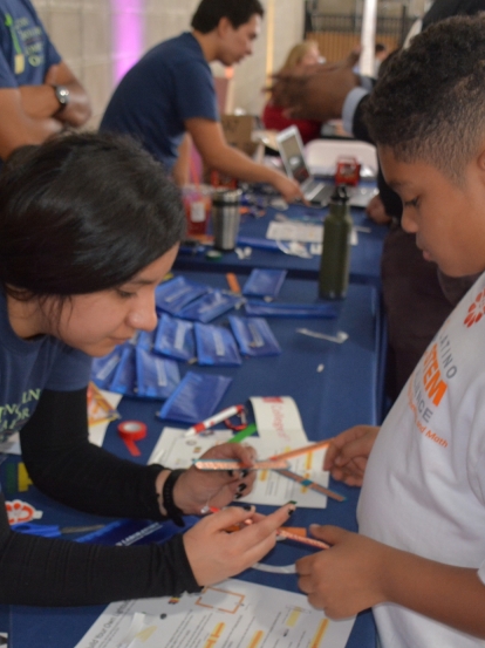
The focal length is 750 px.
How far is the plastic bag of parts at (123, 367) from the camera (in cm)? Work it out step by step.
Edges: (134, 346), (118, 393)
Real size ≈ 11.1 cm
Size in pixels = sqrt((134 - 118)^2 + (393 - 346)^2) = 50 px
Distance = focal length * real size / size in pixels = 750 * 11.1 / 50 = 166.5 cm
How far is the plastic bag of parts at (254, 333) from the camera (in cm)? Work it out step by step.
Edges: (229, 315), (280, 353)
Real size ≈ 16.4 cm
Size in pixels = sqrt((280 - 229)^2 + (353 - 315)^2) = 64 px
Distance = focal length * real size / size in pixels = 750 * 16.4 / 64 = 192.2 cm
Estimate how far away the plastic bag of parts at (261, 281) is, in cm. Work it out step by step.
Edges: (244, 284), (283, 284)
Real size ≈ 12.1 cm
Size in pixels = 283 - 244 = 39 px
Distance = focal length * real size / size in pixels = 750 * 12.1 / 39 = 232.7 cm
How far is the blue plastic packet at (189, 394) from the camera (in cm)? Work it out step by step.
Edges: (158, 416), (230, 378)
Real size ≈ 17.8 cm
Size in pixels = sqrt((230 - 158)^2 + (416 - 378)^2) = 81 px
Distance = focal length * real size / size in pixels = 750 * 17.8 / 81 = 164.8 cm
